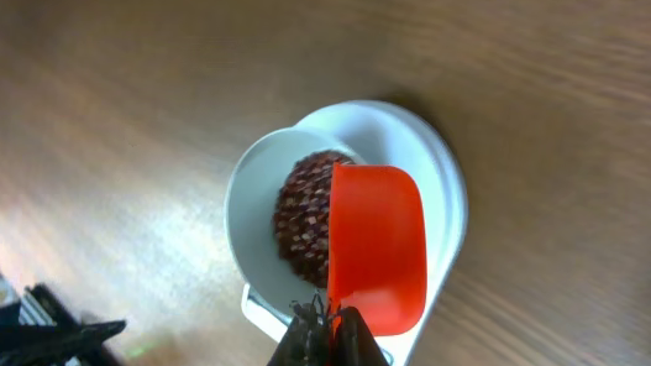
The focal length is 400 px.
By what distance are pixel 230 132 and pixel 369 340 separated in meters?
0.340

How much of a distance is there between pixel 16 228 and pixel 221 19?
0.540 meters

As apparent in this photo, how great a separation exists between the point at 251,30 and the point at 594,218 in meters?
0.310

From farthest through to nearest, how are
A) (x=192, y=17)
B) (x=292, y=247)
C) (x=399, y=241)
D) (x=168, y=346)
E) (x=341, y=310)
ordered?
1. (x=168, y=346)
2. (x=192, y=17)
3. (x=292, y=247)
4. (x=399, y=241)
5. (x=341, y=310)

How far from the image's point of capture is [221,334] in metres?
0.417

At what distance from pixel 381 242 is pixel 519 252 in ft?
0.623

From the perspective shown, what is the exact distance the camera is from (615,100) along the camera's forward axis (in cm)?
22.5

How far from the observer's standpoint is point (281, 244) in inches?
11.85

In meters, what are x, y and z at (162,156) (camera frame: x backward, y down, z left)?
(-0.447, -0.029, 0.180)

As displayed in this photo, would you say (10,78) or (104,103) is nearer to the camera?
(104,103)

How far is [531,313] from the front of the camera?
257mm

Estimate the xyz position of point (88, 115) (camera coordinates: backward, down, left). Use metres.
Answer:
(-0.523, -0.087, 0.307)

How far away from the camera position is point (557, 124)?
242 millimetres

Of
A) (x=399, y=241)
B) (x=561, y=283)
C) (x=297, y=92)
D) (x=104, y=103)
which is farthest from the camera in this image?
(x=104, y=103)

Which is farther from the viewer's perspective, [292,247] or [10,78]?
[10,78]

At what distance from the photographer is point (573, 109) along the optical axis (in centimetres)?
23.7

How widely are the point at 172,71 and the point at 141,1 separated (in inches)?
3.82

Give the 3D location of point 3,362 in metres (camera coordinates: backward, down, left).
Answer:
(-0.212, 0.094, 0.168)

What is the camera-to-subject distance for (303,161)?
29.1cm

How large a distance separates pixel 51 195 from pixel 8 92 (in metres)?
0.201

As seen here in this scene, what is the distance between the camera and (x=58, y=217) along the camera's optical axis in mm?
583

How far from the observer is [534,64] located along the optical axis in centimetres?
24.6

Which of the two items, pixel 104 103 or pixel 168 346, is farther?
pixel 104 103
